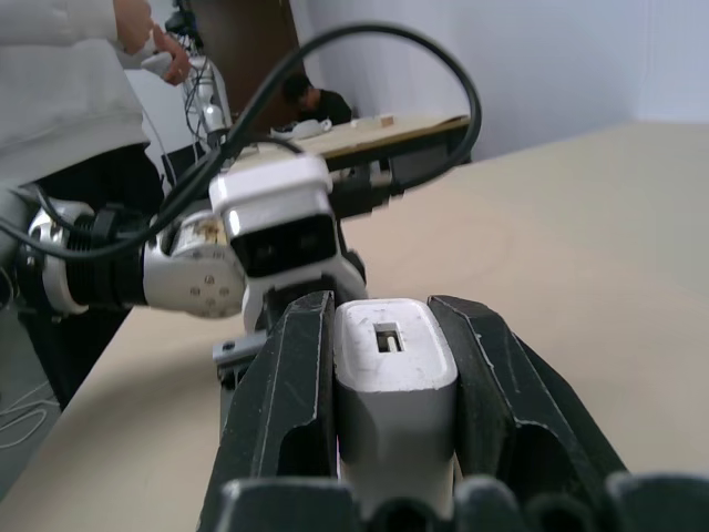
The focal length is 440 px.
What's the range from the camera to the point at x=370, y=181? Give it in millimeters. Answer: 190 millimeters
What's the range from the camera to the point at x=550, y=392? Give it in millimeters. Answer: 63 millimeters
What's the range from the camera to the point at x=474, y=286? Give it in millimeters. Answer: 328 millimeters
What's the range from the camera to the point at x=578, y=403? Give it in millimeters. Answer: 63 millimeters
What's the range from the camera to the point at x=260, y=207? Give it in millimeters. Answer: 162 millimeters
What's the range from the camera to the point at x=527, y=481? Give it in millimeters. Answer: 61 millimeters
